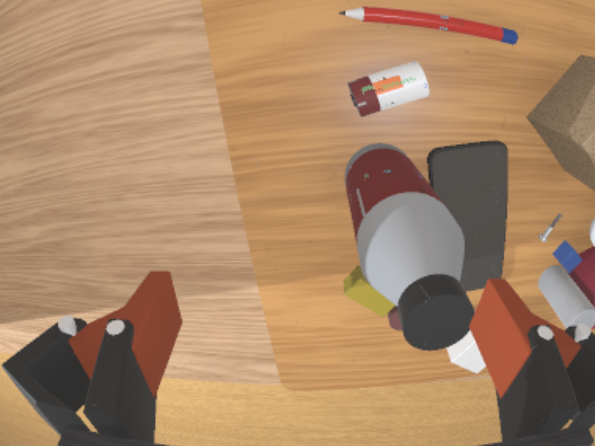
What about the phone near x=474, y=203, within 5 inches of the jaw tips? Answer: nope
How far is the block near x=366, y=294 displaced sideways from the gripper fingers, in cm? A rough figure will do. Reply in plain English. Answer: Measured sideways from the fingers, the position of the block near x=366, y=294 is 5 centimeters to the right.
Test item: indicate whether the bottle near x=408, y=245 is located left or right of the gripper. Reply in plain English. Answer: Relative to the end effector, the bottle near x=408, y=245 falls on the right.
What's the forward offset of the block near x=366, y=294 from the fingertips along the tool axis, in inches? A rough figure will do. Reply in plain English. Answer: The forward distance from the fingertips along the gripper's pointing direction to the block near x=366, y=294 is 6 inches.
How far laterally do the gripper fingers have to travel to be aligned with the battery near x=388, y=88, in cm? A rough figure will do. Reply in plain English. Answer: The off-center distance of the battery near x=388, y=88 from the gripper centerline is 4 centimeters to the right.
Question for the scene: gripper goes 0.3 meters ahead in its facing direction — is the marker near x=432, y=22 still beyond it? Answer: nope
